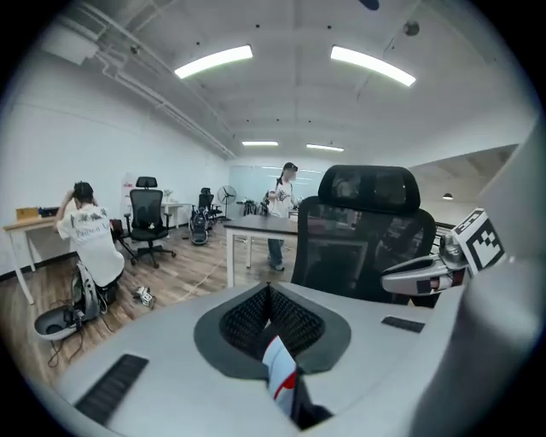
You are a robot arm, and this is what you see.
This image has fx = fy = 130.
Checking the spot at pixel (230, 153) against the spot at pixel (260, 241), the one with less depth is the spot at pixel (260, 241).
Between the spot at pixel (171, 220) and the spot at pixel (269, 164), the distance is 4.19 meters.
A string stretched from the spot at pixel (217, 245) to the spot at pixel (167, 244) would measure 1.02 meters.
